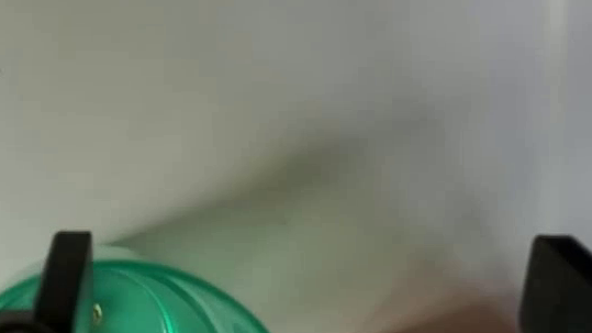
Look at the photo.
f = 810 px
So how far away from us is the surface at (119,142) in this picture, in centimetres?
Somewhere near 30.2 cm.

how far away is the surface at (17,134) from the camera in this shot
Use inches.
The surface at (17,134) sits about 11.3 in away.

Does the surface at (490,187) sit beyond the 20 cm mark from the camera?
yes

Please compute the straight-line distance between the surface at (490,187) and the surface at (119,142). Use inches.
6.4 in

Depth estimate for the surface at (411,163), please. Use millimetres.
The depth is 350 mm.

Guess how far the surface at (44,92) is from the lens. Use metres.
Roughly 0.291 m.

